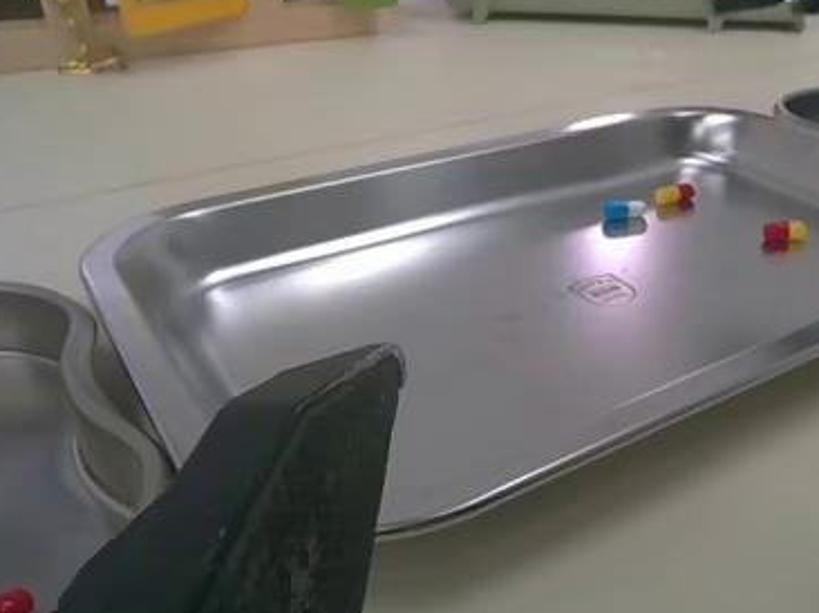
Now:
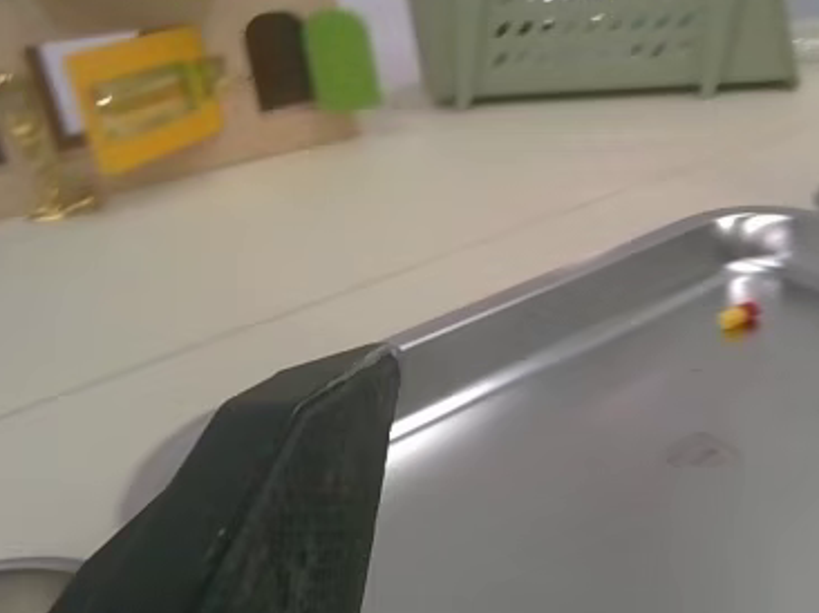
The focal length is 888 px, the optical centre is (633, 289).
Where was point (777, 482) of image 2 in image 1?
[665, 314]
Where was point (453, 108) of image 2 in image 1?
[470, 20]
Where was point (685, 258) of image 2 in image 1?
[633, 144]
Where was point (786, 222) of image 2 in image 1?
[734, 123]
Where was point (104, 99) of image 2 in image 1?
out of view
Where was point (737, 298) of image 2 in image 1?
[678, 182]
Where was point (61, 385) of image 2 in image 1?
[62, 194]
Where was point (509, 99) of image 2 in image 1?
[524, 16]
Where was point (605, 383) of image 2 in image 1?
[538, 233]
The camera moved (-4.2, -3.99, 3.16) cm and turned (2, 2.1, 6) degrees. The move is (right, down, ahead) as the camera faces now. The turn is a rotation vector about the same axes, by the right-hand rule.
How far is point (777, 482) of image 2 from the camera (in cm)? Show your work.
In image 1: (665, 314)
Lens distortion: small
Corrected for the turn = (665, 314) rotated by (-2, -2.1, -6) degrees = (637, 343)
Parallax in x = 637 − 777 = -140 px
Pixels from centre = 637 − 633 = 4 px
Depth = (focal length × move right − pixels from centre × move ahead) ÷ parallax = (888 × (-4.2) − 4 × 3.16) ÷ (-140) = (-3729.6 − 12.64) ÷ (-140) = -3742.24 ÷ (-140) = 26.7 cm
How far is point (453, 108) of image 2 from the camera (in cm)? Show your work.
In image 1: (470, 20)
Lens distortion: small
Corrected for the turn = (470, 20) rotated by (-2, -2.1, -6) degrees = (412, 72)
Parallax in x = 412 − 453 = -41 px
Pixels from centre = 412 − 633 = -221 px
Depth = (focal length × move right − pixels from centre × move ahead) ÷ parallax = (888 × (-4.2) − (-221) × 3.16) ÷ (-41) = (-3729.6 − (-698.36)) ÷ (-41) = -3031.24 ÷ (-41) = 73.9 cm
